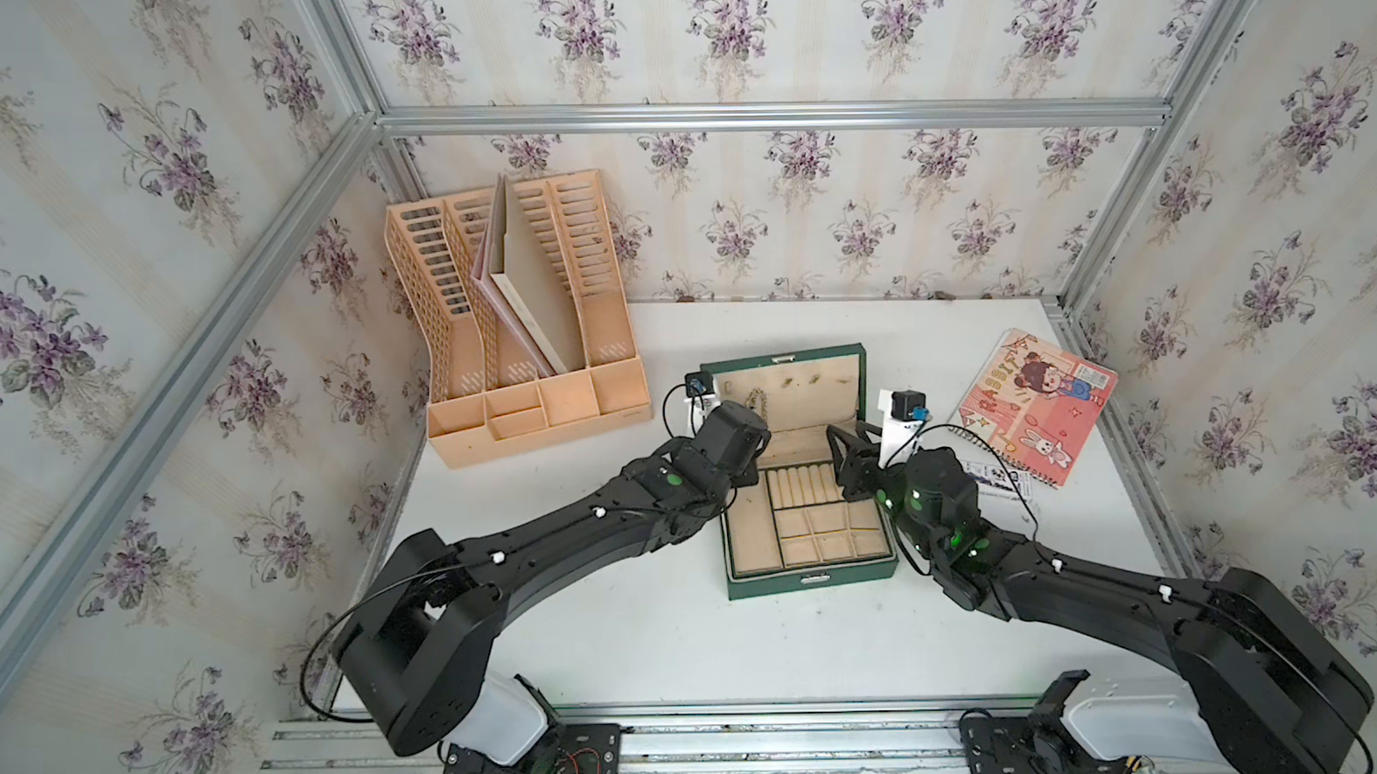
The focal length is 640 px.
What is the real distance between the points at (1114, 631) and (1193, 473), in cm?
58.7
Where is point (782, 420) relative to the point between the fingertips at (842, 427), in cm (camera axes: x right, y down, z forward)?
-7.4, -0.1, 8.3
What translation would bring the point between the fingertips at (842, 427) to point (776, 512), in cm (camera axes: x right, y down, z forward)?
-8.4, 12.6, 5.6
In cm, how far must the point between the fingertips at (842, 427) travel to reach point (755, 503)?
18.2
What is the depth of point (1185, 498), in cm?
99.6
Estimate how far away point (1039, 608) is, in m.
0.581
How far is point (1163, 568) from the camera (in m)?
0.907
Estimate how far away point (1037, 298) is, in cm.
126.9
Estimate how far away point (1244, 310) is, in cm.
88.1
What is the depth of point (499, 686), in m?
0.556
